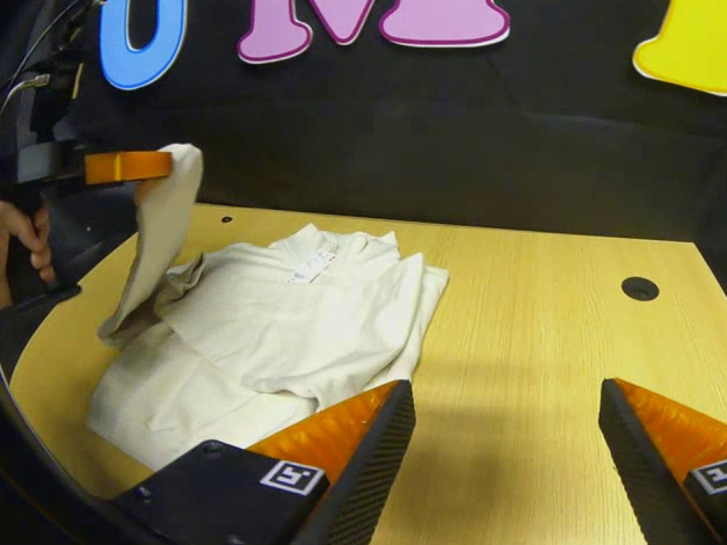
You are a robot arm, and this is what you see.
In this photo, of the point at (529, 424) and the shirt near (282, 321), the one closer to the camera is the point at (529, 424).
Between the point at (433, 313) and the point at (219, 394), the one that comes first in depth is the point at (219, 394).
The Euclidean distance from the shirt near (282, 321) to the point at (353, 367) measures 144 mm.
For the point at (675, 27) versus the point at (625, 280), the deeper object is the point at (625, 280).
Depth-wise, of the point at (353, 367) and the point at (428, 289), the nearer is the point at (353, 367).
